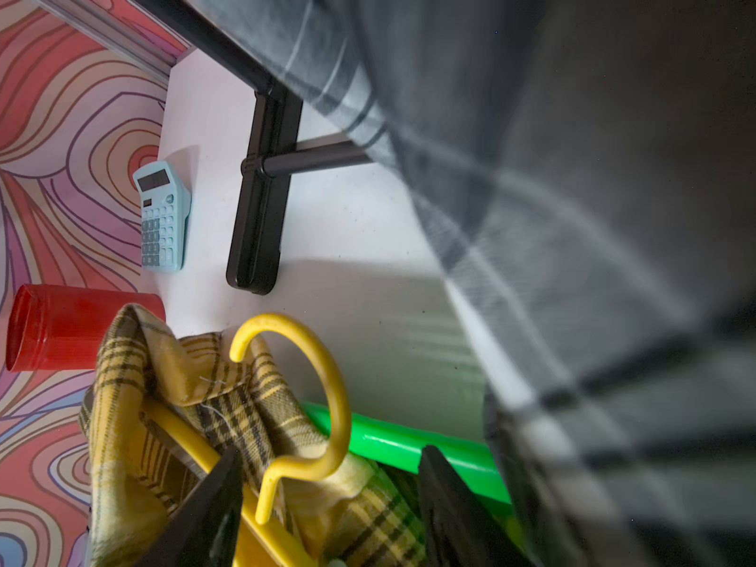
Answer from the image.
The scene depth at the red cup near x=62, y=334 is 37.5 cm.
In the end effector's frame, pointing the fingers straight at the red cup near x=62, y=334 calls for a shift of 32.9 cm to the left and 13.0 cm down.
